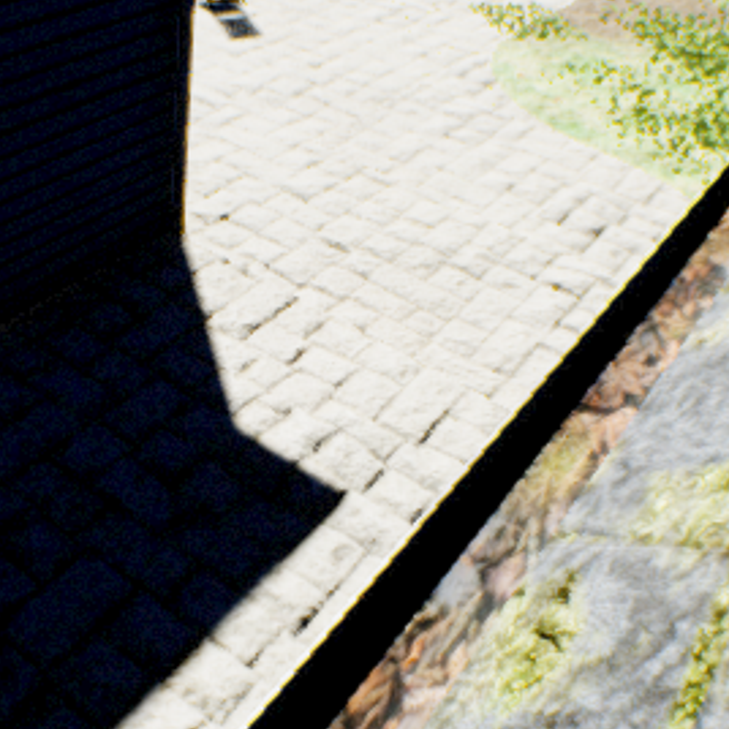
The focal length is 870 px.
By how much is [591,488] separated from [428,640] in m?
0.35

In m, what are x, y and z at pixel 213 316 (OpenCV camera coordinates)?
(-1.28, -0.38, 7.20)

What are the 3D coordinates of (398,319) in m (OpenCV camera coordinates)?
(0.25, -0.36, 7.64)

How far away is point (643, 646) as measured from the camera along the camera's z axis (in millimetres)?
1033

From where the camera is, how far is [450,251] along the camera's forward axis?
8.64m

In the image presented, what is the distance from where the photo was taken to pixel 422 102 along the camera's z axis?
11.2 m

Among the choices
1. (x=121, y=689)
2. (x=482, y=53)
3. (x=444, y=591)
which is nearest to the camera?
(x=444, y=591)

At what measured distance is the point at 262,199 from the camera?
346 inches

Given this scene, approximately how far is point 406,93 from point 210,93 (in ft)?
8.22

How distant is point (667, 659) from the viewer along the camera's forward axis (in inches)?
39.4

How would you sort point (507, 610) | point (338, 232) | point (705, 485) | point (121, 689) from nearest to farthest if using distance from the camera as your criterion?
1. point (507, 610)
2. point (705, 485)
3. point (121, 689)
4. point (338, 232)

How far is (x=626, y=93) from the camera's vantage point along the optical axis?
12541 mm

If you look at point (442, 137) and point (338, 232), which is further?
point (442, 137)

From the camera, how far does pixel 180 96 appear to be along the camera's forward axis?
7.20 m

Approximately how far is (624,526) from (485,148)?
31.8 ft

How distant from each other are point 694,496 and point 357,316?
6.34m

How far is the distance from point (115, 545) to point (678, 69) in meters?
11.6

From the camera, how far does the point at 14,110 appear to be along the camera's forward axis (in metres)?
5.86

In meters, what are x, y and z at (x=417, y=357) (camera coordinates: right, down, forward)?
(0.40, -0.03, 7.28)

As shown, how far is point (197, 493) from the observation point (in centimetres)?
571

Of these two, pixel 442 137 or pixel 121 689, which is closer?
pixel 121 689

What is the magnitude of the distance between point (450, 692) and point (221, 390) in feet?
18.4

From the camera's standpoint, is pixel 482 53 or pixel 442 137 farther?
pixel 482 53
